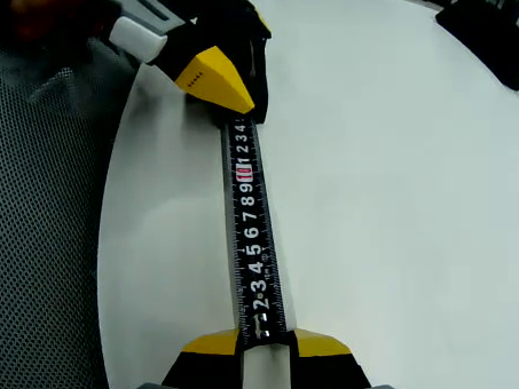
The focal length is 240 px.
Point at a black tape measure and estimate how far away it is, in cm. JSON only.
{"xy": [262, 322], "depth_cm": 11.5}
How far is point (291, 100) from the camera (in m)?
0.184
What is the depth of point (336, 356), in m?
0.078
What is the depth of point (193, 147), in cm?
17.2
